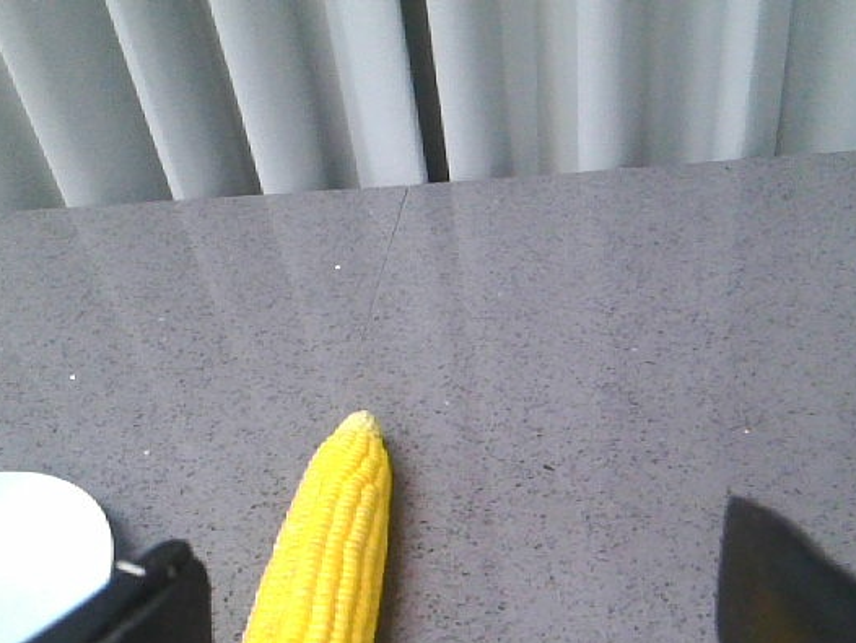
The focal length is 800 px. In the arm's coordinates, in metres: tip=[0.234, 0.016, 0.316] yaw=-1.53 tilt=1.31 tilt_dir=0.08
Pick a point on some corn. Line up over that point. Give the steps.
Corn: at (318, 594)
Spot straight below the gripper: below the picture
Error right in the picture ≈ -0.081 m
Error up in the picture ≈ 0.129 m
Picture right, in the arm's axes = (cos(yaw), sin(yaw)) = (cos(-1.53), sin(-1.53)) = (0.041, -0.999)
Picture up, in the arm's axes = (-sin(yaw), cos(yaw)) = (0.999, 0.041)
Move = error right × picture right + error up × picture up = -0.081 × (0.041, -0.999) + 0.129 × (0.999, 0.041) = (0.126, 0.086) m
New position = tip + move = (0.234, 0.016) + (0.126, 0.086) = (0.360, 0.102) m
Length of the move = √(0.126² + 0.086²) = 0.153 m
Lined up before moving (within 0.02 m)? 0.153 ≥ 0.02, so no
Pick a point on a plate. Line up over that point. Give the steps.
Plate: at (4, 547)
Spot straight below the gripper: below the picture
Error right in the picture ≈ -0.263 m
Error up in the picture ≈ 0.206 m
Picture right, in the arm's axes = (cos(yaw), sin(yaw)) = (cos(-1.53), sin(-1.53)) = (0.041, -0.999)
Picture up, in the arm's axes = (-sin(yaw), cos(yaw)) = (0.999, 0.041)
Move = error right × picture right + error up × picture up = -0.263 × (0.041, -0.999) + 0.206 × (0.999, 0.041) = (0.195, 0.271) m
New position = tip + move = (0.234, 0.016) + (0.195, 0.271) = (0.429, 0.287) m
Length of the move = √(0.195² + 0.271²) = 0.334 m
Lined up before moving (within 0.02 m)? 0.334 ≥ 0.02, so no
